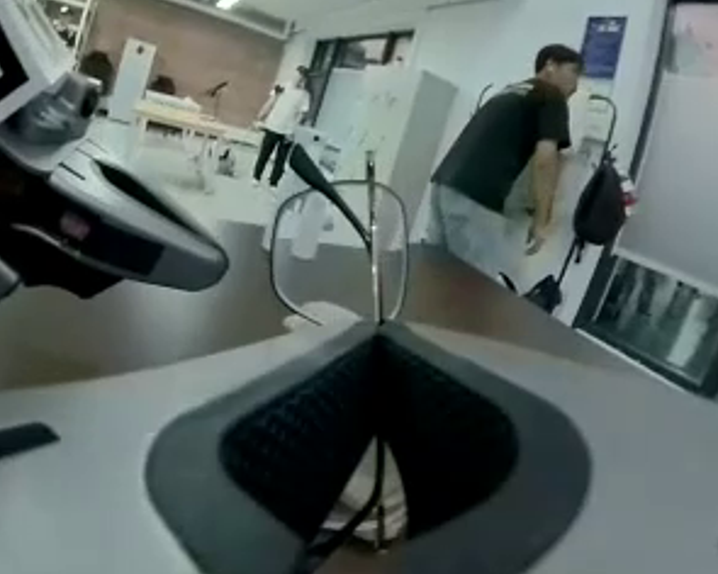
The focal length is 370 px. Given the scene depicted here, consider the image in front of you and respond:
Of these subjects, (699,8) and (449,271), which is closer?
(449,271)

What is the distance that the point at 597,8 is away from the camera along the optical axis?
163.0 cm

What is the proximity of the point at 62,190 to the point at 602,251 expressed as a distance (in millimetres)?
2601

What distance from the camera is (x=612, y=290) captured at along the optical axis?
2.181 metres

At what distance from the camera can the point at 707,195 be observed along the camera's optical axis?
158.3 centimetres

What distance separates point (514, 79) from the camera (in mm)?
2261

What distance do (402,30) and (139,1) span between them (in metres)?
4.847

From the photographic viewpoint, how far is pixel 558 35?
1904 millimetres

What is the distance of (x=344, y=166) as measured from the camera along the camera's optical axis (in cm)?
340.0

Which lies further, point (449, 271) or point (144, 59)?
point (144, 59)

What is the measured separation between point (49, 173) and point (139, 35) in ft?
24.001

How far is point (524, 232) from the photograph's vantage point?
2.299 metres

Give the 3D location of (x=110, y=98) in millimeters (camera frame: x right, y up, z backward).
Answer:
(-4516, 2968, -5235)

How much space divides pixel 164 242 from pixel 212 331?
0.190 metres

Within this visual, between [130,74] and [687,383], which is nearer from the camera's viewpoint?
[687,383]

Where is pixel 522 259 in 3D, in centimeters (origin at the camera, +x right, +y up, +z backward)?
(106.8, 13.9, -233.6)

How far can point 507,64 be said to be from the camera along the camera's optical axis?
2295 millimetres
